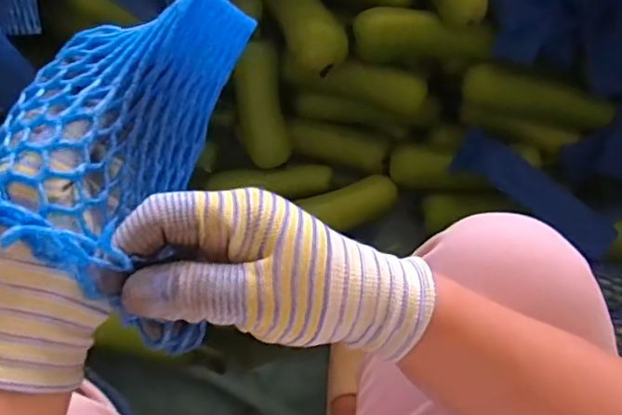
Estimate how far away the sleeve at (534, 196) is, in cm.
67.4
